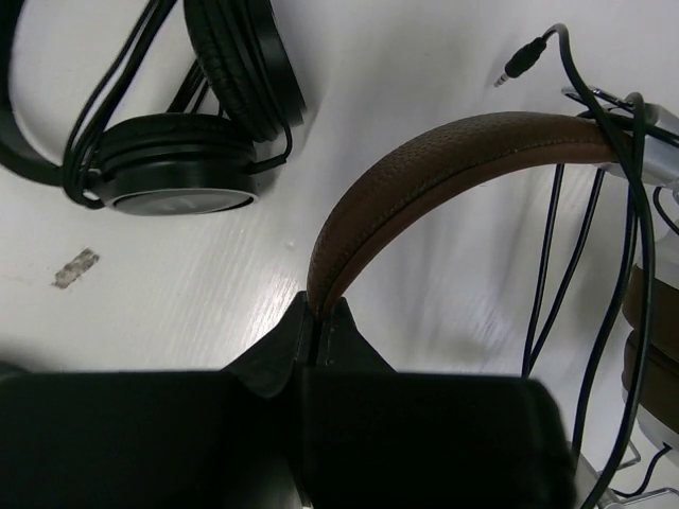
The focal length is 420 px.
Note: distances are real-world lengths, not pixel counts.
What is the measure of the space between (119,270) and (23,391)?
221 mm

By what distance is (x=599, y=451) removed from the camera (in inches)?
9.61

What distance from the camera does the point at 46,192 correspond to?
22.6 cm

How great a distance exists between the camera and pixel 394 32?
0.698ft

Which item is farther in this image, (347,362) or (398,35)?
(398,35)

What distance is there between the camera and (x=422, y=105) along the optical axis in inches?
8.57

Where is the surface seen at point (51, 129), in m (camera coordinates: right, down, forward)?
(-0.154, -0.069, 0.220)

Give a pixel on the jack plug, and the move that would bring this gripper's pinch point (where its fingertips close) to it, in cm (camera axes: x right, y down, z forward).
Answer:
[522, 58], offset (8.6, -10.4, 3.2)

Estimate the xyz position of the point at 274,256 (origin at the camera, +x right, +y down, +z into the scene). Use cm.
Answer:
(-3.6, -0.1, 23.0)

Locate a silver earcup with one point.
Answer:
[666, 250]

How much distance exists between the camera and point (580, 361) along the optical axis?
0.236 meters

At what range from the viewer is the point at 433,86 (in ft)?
0.709

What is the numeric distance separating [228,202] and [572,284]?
0.622ft

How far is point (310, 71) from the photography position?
0.708 ft

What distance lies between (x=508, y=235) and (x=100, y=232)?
0.225 meters

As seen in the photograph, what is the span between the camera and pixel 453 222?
0.741ft

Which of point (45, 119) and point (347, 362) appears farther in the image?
point (45, 119)

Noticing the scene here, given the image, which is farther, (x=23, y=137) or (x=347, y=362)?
(x=23, y=137)

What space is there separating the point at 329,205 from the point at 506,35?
126 mm
